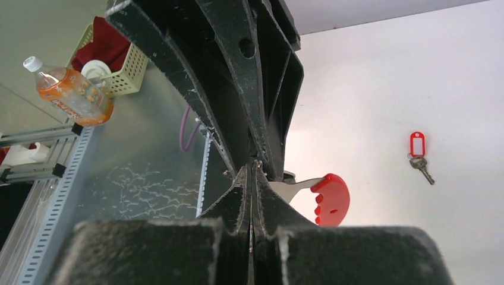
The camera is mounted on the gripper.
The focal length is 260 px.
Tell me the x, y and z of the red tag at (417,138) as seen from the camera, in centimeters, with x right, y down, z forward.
[29.0, -0.8, 45.1]
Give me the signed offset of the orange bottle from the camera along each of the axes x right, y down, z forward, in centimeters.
[-42.0, -11.9, 56.6]
